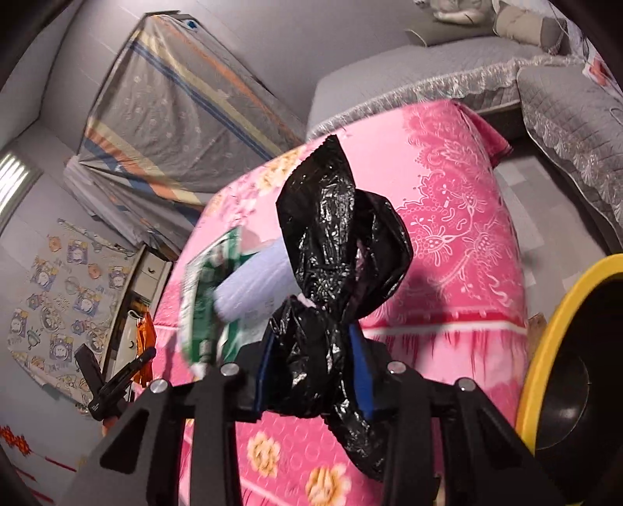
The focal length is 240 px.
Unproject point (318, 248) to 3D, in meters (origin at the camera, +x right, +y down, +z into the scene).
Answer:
(0.004, -0.009, 0.126)

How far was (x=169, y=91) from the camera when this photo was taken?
3.119 ft

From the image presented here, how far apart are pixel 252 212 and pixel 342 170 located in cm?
35.7

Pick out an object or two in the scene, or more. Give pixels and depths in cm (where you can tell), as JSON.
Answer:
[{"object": "pink cloth", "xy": [448, 195], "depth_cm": 20.7}, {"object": "green-and-white carton", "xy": [203, 304], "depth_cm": 24.7}, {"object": "striped curtain", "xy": [175, 117], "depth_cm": 110.8}, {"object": "bunched black plastic bag", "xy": [331, 234], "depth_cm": 12.5}, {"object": "yellow-rimmed black bin", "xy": [545, 350]}, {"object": "grey sofa", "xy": [428, 74]}]

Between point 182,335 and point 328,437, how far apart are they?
19.6 cm

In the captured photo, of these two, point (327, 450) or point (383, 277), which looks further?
point (327, 450)

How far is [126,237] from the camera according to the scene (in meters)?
2.04

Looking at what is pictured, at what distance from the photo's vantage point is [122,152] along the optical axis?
4.089 feet

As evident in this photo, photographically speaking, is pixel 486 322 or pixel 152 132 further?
pixel 152 132

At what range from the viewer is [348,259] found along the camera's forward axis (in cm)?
12.0

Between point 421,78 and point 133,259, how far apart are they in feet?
9.50

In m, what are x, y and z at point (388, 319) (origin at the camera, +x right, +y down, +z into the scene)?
(0.063, 0.044, 0.185)

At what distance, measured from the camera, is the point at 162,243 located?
2.13 metres

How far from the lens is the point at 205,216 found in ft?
2.12

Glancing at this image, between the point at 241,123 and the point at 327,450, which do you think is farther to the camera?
the point at 241,123

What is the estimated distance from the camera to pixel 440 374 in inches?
5.47

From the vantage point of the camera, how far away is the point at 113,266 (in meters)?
1.88

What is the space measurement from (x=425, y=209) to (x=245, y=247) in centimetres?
24.0
